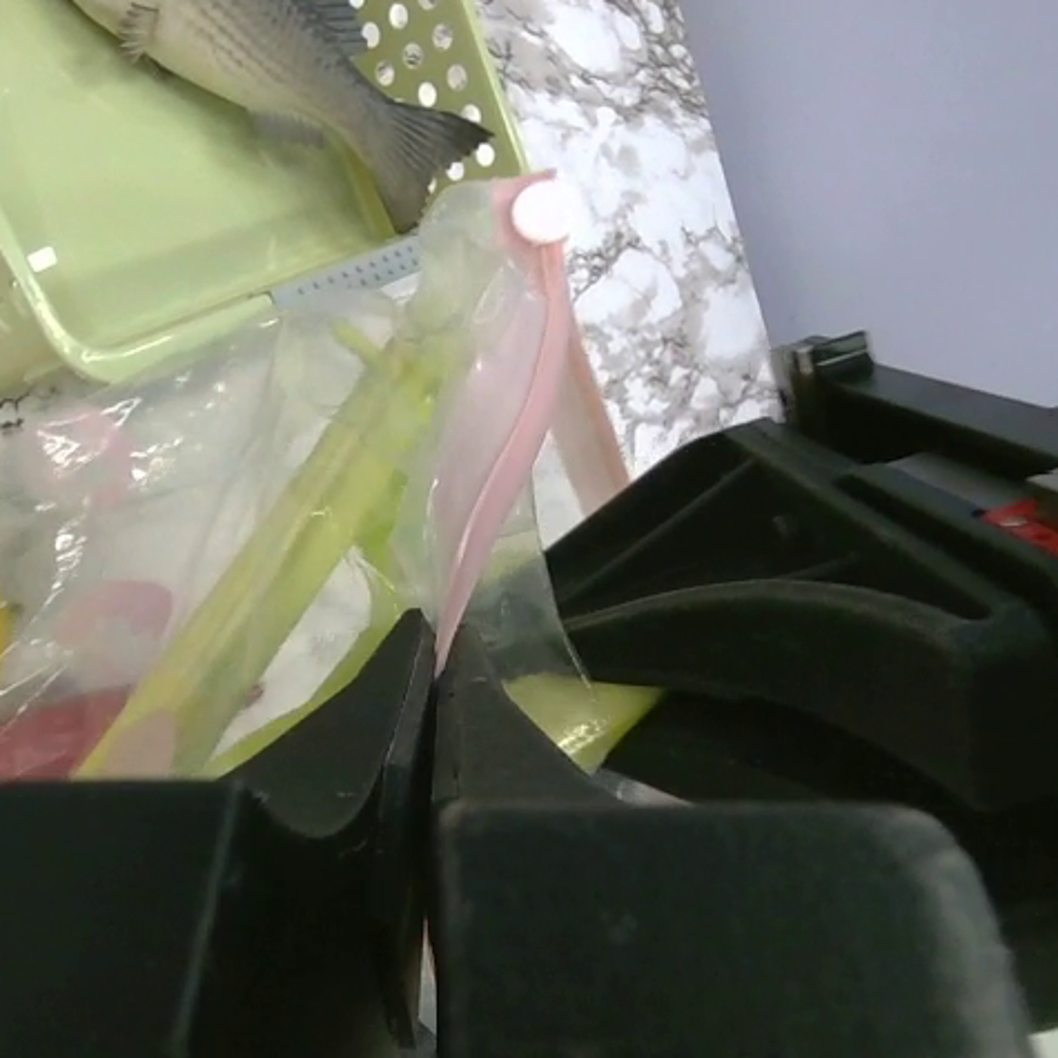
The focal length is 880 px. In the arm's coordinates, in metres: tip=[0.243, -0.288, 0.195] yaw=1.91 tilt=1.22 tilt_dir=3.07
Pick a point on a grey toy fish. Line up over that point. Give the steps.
Grey toy fish: pixel (275, 50)
Spot straight below the gripper: (434, 644)
Error right in the picture ≈ 0.046 m (as if seen from straight overhead; perspective puts the point's pixel left of the landing spot)
Error up in the picture ≈ 0.212 m
Picture right, in the arm's axes = (cos(yaw), sin(yaw)) = (cos(1.91), sin(1.91)) = (-0.333, 0.943)
Picture up, in the arm's axes = (-sin(yaw), cos(yaw)) = (-0.943, -0.333)
Move = error right × picture right + error up × picture up = 0.046 × (-0.333, 0.943) + 0.212 × (-0.943, -0.333) = (-0.215, -0.027) m
New position = tip + move = (0.243, -0.288) + (-0.215, -0.027) = (0.028, -0.315) m
Length of the move = √((-0.215)² + (-0.027)²) = 0.217 m
Already lined up (within 0.02 m)? 0.217 ≥ 0.02, so no
